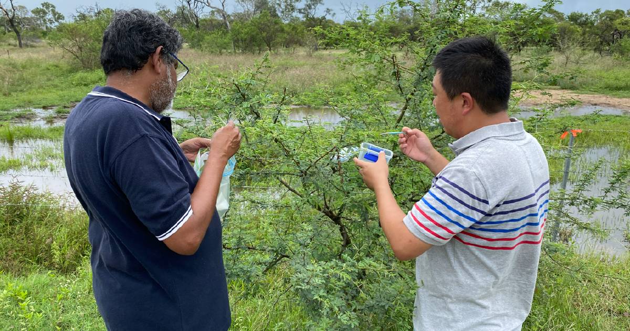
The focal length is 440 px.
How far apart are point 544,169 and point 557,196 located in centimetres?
187

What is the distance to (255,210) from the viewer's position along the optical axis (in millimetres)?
2779

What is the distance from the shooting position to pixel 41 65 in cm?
2252

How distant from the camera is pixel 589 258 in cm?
437

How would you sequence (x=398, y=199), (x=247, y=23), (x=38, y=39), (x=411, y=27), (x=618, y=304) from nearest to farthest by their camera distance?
(x=398, y=199), (x=411, y=27), (x=618, y=304), (x=247, y=23), (x=38, y=39)

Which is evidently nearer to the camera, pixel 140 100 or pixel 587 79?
pixel 140 100

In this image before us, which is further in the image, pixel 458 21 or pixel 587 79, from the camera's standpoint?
pixel 587 79

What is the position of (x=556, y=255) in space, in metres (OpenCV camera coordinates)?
(1.65, 0.61, 2.98)

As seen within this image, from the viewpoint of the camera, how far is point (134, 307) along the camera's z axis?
1.62 metres

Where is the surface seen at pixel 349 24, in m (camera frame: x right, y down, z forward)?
(0.23, -0.95, 2.94)

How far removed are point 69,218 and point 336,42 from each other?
4218 mm

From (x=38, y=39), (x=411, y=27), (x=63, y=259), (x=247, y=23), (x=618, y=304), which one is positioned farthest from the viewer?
(x=38, y=39)

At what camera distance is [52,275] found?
13.6 feet

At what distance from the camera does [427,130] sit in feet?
8.25

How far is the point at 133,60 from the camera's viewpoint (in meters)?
1.54

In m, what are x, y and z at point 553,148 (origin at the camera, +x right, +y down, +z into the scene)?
(1.64, -0.12, 3.01)

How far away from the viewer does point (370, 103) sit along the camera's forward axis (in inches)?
101

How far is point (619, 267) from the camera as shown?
420 centimetres

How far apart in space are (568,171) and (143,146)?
422cm

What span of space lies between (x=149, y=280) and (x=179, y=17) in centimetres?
4811

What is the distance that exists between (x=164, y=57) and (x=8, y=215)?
486 centimetres

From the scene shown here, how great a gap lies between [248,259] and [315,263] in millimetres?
639

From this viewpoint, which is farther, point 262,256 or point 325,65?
point 325,65
